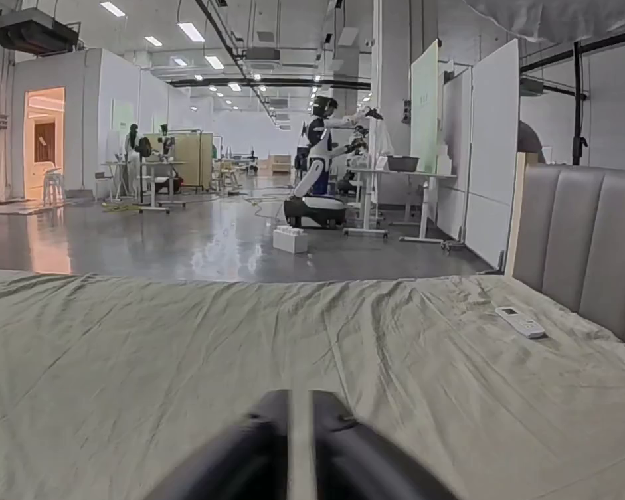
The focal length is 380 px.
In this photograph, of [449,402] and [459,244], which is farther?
[459,244]

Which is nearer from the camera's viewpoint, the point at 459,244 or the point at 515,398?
the point at 515,398

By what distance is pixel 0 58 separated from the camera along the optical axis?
5057 mm

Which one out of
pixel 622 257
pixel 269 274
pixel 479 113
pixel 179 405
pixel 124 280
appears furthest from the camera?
pixel 479 113

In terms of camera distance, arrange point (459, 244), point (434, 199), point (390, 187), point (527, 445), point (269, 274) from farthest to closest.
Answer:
point (390, 187)
point (434, 199)
point (459, 244)
point (269, 274)
point (527, 445)

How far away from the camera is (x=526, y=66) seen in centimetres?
767.5

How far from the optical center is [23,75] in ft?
18.237

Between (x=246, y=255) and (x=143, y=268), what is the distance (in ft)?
2.920

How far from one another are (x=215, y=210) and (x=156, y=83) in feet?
12.293

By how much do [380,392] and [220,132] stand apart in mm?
7621

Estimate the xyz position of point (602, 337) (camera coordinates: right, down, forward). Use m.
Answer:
(0.610, 0.190, 0.632)

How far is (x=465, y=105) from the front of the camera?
3.345m

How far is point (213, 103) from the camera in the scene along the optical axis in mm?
7297

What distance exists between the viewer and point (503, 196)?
2592mm

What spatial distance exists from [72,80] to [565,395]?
26.714 feet

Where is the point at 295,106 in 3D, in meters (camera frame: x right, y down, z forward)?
(-0.349, -2.961, 7.415)

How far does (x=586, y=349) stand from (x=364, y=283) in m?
0.599

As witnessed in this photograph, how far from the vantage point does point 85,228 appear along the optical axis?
418.0 cm

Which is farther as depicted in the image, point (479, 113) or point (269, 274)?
point (479, 113)

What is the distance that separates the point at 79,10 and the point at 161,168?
3820 millimetres

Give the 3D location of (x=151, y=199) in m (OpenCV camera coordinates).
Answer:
(-2.446, -0.756, 5.368)

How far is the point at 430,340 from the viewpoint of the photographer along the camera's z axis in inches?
27.30

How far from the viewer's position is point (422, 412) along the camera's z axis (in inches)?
19.08
